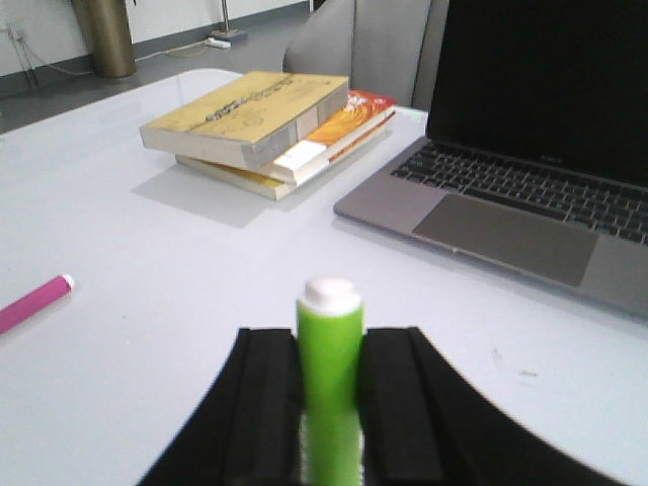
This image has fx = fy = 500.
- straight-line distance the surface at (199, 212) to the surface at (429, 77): 676 mm.
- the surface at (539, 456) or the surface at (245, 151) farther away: The surface at (245, 151).
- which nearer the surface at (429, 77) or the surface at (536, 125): The surface at (536, 125).
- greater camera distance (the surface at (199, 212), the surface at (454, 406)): The surface at (199, 212).
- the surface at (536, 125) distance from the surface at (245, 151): 315 mm.
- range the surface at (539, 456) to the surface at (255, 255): 370 mm.
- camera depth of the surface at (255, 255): 433 mm.
